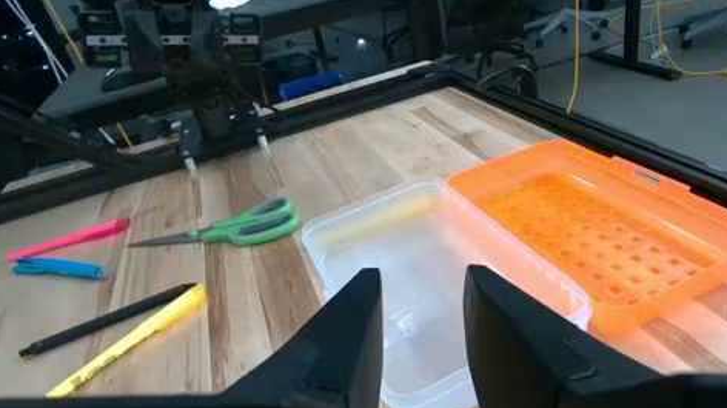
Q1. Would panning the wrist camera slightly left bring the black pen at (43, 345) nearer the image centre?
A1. yes

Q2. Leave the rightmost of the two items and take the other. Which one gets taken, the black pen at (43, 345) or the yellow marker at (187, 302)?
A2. the black pen

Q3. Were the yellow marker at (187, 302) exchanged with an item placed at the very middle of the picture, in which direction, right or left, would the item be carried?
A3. left

